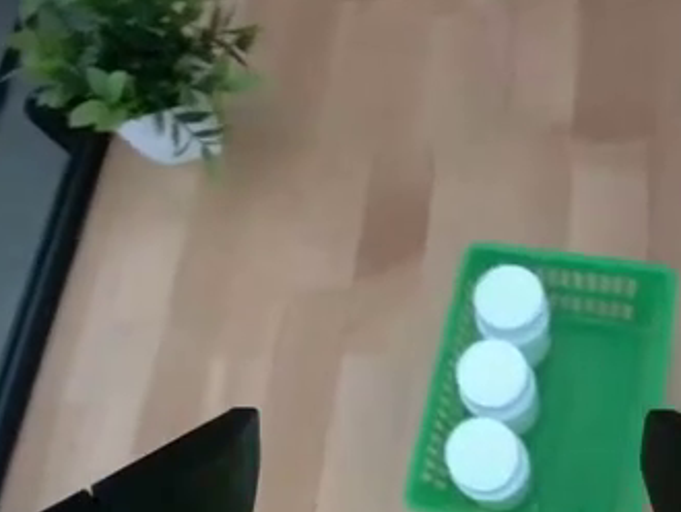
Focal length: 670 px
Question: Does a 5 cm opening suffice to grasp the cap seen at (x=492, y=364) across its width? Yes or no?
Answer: Yes.

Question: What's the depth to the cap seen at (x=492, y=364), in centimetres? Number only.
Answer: 33.8

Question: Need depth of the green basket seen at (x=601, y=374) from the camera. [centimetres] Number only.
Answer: 39.1

